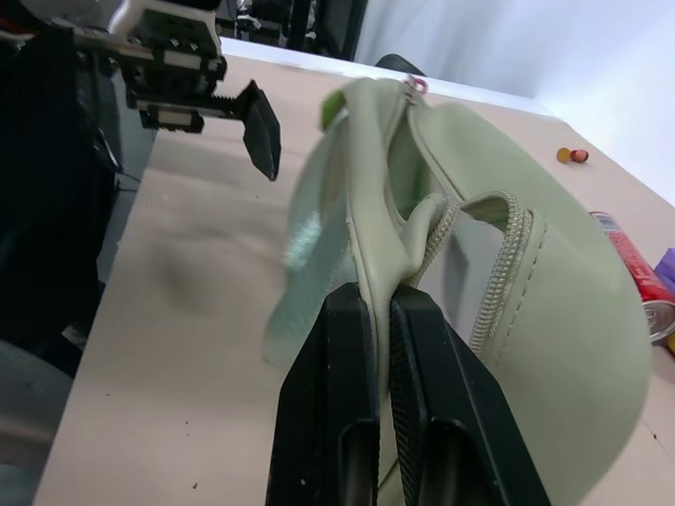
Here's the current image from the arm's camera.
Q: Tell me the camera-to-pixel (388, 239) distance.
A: 3.6 inches
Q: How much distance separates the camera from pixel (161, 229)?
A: 13.5 inches
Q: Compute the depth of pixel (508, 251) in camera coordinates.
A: 3.7 inches
